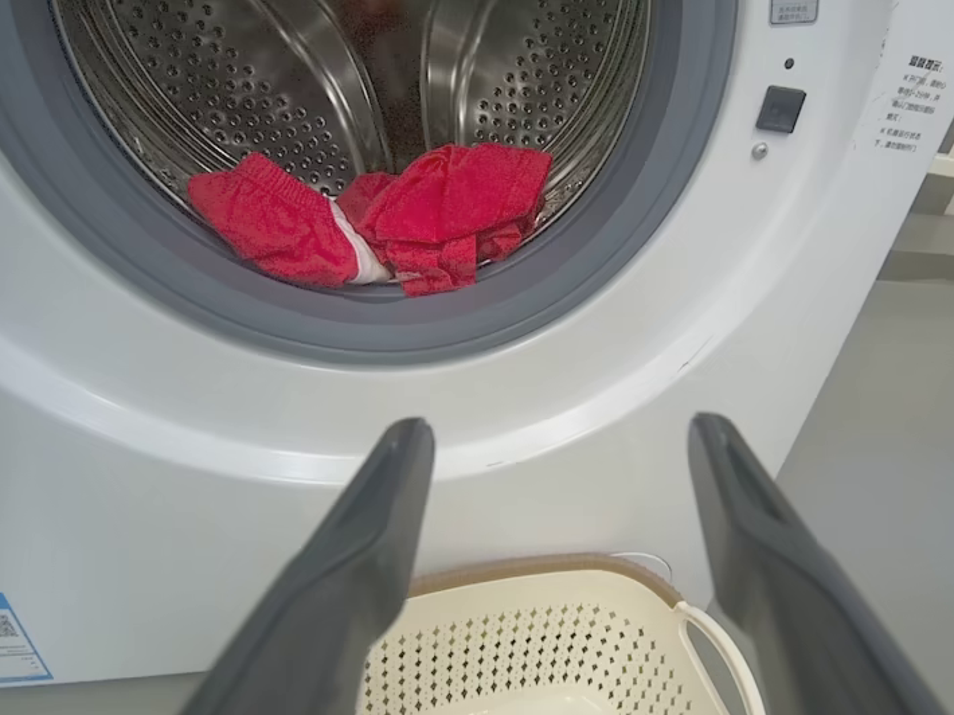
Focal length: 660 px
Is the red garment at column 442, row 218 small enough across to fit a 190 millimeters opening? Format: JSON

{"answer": true}

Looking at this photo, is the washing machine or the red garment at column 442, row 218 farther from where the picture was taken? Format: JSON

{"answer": "red garment"}

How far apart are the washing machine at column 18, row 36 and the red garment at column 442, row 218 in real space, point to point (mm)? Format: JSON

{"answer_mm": 212}

